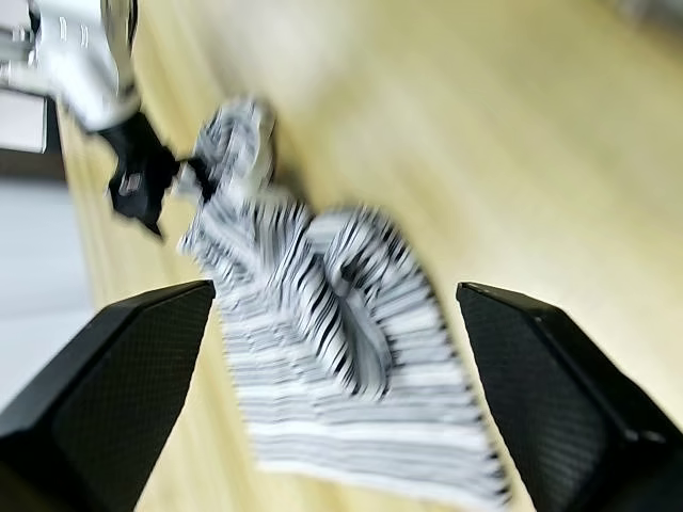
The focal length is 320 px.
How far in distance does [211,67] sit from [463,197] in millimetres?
345

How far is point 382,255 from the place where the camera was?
21.4 centimetres

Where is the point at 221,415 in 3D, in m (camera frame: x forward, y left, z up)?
(0.394, 0.150, -0.173)

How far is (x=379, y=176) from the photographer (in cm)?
21.7

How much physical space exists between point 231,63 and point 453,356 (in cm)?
35.6

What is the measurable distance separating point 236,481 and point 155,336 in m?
0.39

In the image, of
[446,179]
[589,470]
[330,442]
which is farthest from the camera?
[330,442]

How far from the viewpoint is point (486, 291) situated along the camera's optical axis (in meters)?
0.08

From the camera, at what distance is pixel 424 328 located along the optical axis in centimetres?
20.1

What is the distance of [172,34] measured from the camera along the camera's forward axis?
437 mm

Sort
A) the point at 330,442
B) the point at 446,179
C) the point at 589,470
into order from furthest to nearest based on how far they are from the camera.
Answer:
the point at 330,442 > the point at 446,179 > the point at 589,470

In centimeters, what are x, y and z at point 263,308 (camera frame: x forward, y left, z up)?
(30.8, 7.8, -3.4)

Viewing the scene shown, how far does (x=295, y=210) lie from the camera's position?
267mm

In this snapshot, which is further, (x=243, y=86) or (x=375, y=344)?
(x=243, y=86)

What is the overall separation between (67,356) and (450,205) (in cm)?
17.8

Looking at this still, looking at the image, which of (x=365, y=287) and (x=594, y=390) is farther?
(x=365, y=287)

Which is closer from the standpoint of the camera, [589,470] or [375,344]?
[589,470]

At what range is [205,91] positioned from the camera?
1.250ft

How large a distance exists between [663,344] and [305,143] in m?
0.25

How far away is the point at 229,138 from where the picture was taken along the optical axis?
32.0 centimetres

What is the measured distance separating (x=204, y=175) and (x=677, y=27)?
0.34 m

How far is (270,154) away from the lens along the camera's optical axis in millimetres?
292

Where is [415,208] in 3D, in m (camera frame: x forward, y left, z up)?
(0.201, -0.044, 0.041)
